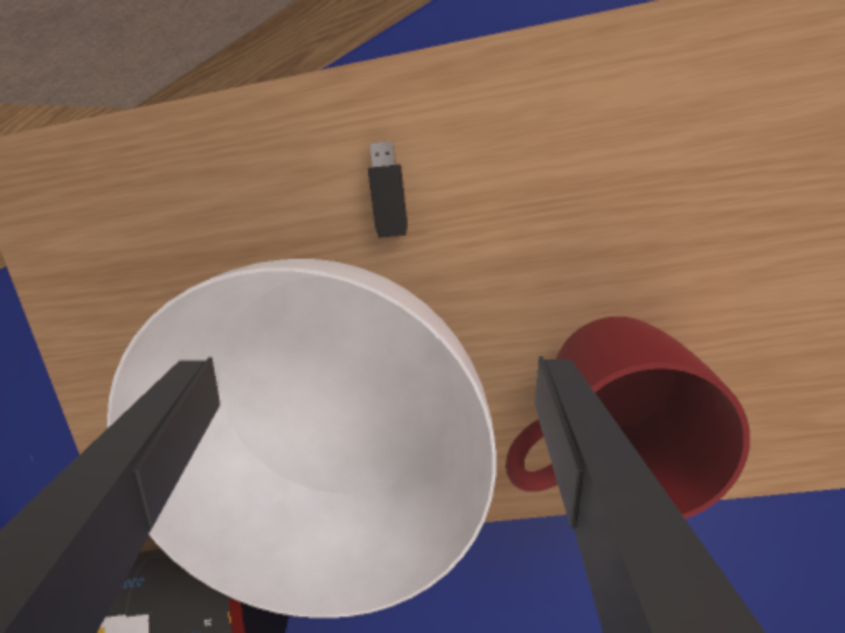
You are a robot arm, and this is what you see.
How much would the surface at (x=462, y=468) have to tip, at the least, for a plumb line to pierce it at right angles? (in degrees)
70
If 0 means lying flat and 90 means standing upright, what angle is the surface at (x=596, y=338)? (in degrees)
85
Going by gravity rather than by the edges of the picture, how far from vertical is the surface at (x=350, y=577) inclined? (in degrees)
9
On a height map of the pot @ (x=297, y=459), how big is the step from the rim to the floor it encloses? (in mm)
76
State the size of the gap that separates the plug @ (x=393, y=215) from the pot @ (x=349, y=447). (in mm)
21
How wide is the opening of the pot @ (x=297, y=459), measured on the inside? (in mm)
183
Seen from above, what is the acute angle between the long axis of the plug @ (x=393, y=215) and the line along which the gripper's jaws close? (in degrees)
84
